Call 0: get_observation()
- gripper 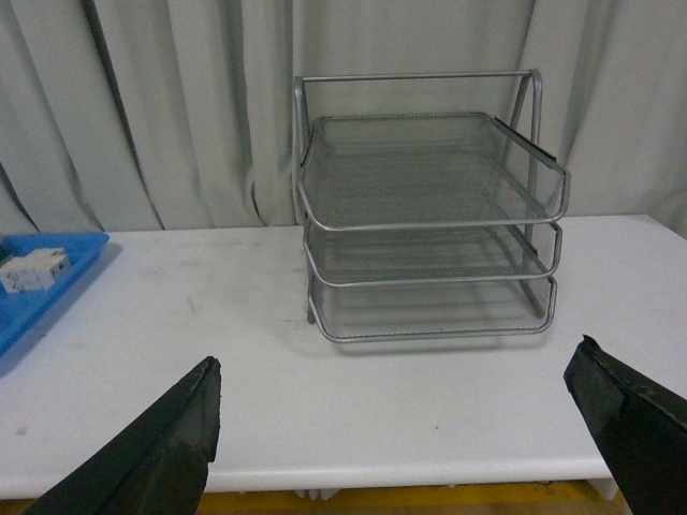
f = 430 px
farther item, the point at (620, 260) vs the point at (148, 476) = The point at (620, 260)
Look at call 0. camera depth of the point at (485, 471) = 0.363 m
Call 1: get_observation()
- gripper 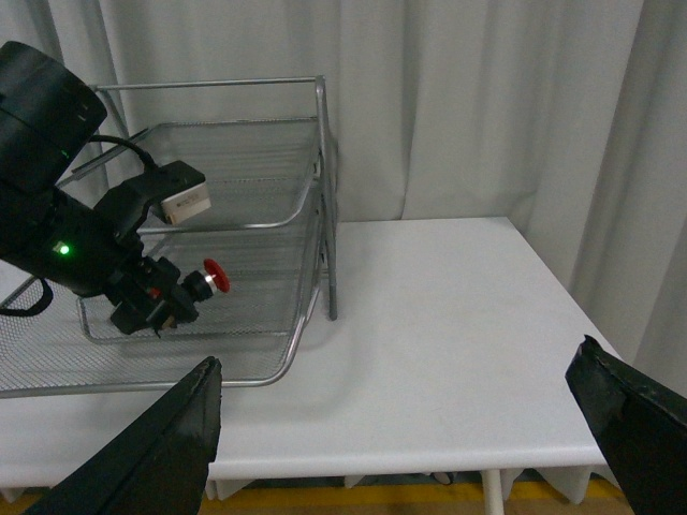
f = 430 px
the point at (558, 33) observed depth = 0.601 m
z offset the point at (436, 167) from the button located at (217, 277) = 0.298 m
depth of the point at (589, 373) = 0.092 m
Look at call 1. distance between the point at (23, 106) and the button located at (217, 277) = 0.202 m
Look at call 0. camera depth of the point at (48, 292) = 0.571 m
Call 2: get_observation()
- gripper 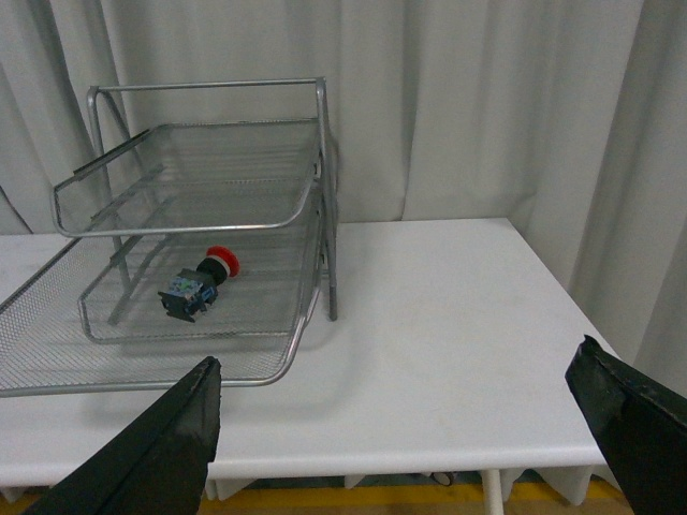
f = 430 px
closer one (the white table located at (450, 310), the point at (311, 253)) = The point at (311, 253)
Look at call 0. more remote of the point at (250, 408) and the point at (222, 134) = The point at (222, 134)
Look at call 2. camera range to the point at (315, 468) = 0.368 m
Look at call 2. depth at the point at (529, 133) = 0.680 m
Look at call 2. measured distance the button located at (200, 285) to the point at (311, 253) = 0.151 m
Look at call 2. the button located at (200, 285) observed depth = 0.508 m
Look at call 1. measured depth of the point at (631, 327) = 0.742 m
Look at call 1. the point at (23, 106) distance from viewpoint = 0.236 m
